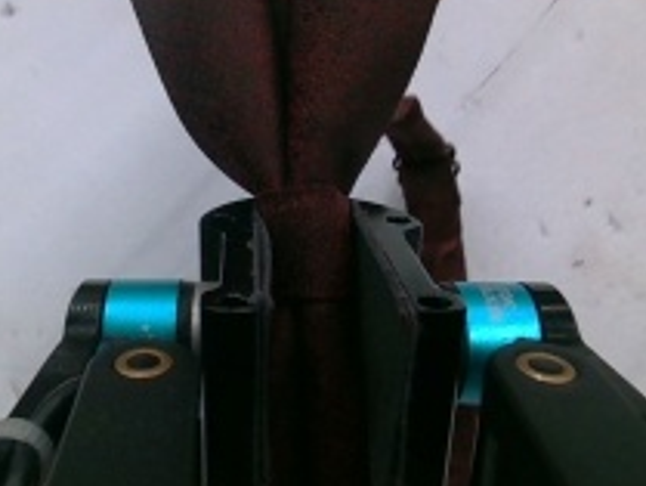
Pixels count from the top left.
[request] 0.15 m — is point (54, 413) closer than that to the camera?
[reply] Yep
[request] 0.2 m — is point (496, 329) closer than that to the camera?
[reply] Yep
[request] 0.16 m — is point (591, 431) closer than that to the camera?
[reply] Yep
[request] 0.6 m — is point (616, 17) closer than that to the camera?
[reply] Yep
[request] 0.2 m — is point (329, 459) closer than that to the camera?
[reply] Yep
